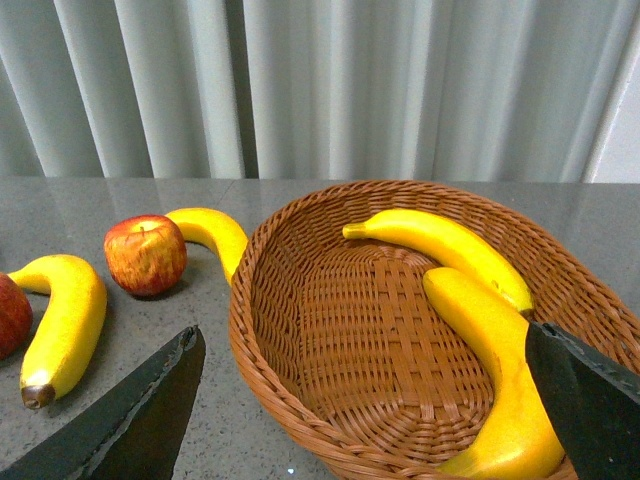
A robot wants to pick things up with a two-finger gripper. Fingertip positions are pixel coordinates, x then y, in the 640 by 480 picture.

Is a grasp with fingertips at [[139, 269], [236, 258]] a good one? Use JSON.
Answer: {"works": false, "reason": "finger_hits_object"}

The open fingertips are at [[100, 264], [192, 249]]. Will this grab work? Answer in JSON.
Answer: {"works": true}

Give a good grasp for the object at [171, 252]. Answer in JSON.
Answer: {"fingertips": [[95, 268], [197, 245]]}

